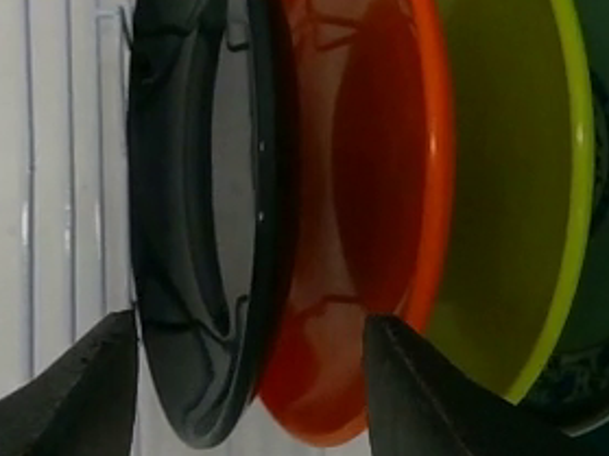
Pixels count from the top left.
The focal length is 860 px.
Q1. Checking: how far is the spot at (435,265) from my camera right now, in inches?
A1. I'd estimate 6.5 in.

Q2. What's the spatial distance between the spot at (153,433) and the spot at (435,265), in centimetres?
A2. Somewhere around 17.1 cm.

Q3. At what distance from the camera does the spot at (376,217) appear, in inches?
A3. Its depth is about 7.2 in.

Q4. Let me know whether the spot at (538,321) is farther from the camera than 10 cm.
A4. Yes.

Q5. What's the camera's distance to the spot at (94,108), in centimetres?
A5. Roughly 30.1 cm.

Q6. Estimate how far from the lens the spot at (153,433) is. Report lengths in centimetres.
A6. I'd estimate 30.2 cm.

